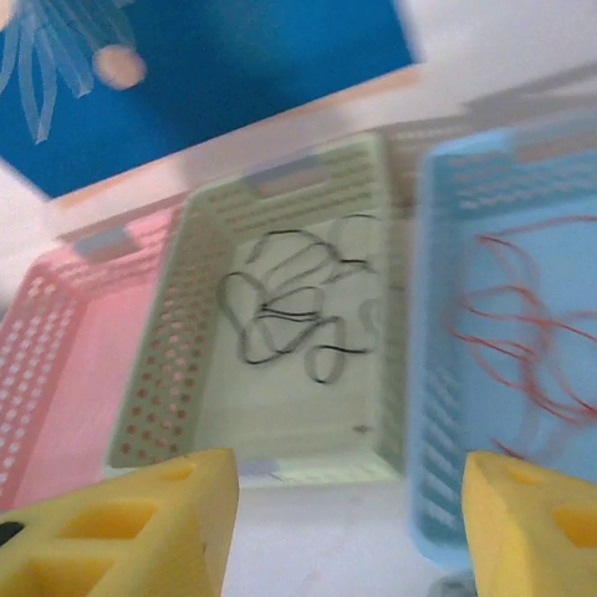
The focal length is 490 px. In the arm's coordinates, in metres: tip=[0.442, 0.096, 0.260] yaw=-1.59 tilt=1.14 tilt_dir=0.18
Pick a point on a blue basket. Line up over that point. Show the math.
Blue basket: at (439, 411)
Where the gripper would land: (514, 592)
Gap right in the image ≈ -0.021 m
Gap up in the image ≈ 0.093 m
Image right, in the arm's axes = (cos(yaw), sin(yaw)) = (cos(-1.59), sin(-1.59)) = (-0.019, -1.000)
Image up, in the arm's axes = (-sin(yaw), cos(yaw)) = (1.000, -0.019)
Move = gap right × image right + gap up × image up = -0.021 × (-0.019, -1.000) + 0.093 × (1.000, -0.019) = (0.093, 0.019) m
Goal = tip + move = (0.442, 0.096) + (0.093, 0.019) = (0.535, 0.115) m
Length of the move = √(0.093² + 0.019²) = 0.095 m
Lined up to begin with (within 0.02 m)? 0.095 ≥ 0.02, so no
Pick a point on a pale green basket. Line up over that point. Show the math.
Pale green basket: at (172, 361)
Where the gripper would land: (514, 592)
Gap right in the image ≈ -0.246 m
Gap up in the image ≈ 0.175 m
Image right, in the arm's axes = (cos(yaw), sin(yaw)) = (cos(-1.59), sin(-1.59)) = (-0.019, -1.000)
Image up, in the arm's axes = (-sin(yaw), cos(yaw)) = (1.000, -0.019)
Move = gap right × image right + gap up × image up = -0.246 × (-0.019, -1.000) + 0.175 × (1.000, -0.019) = (0.180, 0.243) m
Goal = tip + move = (0.442, 0.096) + (0.180, 0.243) = (0.622, 0.339) m
Length of the move = √(0.180² + 0.243²) = 0.302 m
Lined up to begin with (within 0.02 m)? 0.302 ≥ 0.02, so no
